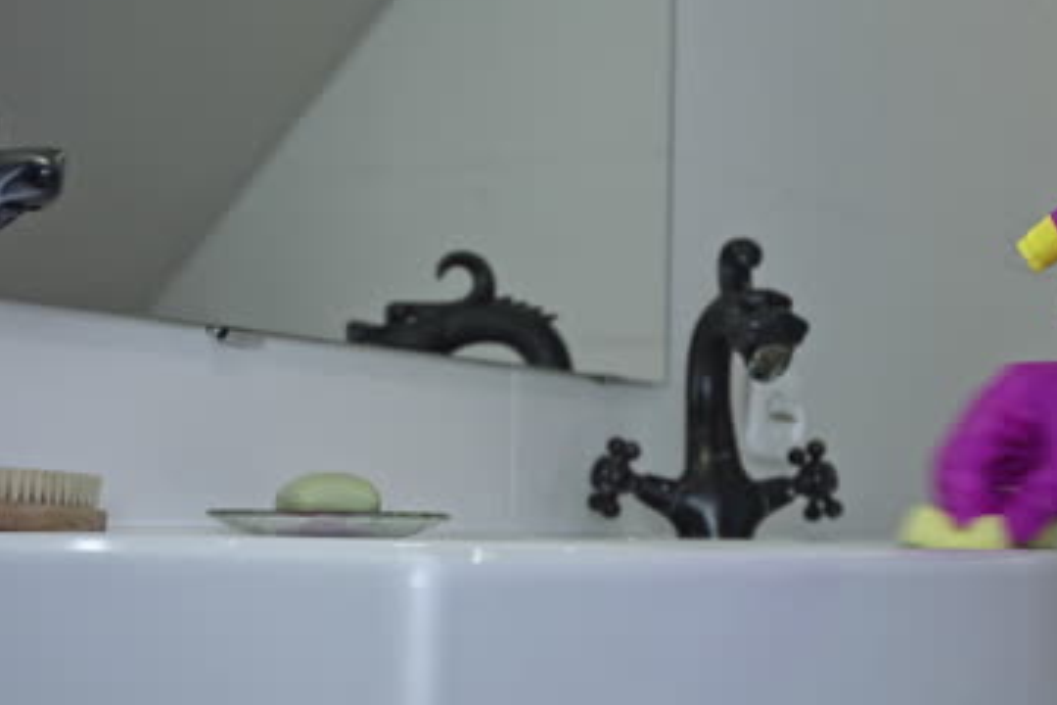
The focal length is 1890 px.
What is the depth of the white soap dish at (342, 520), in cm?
82.4
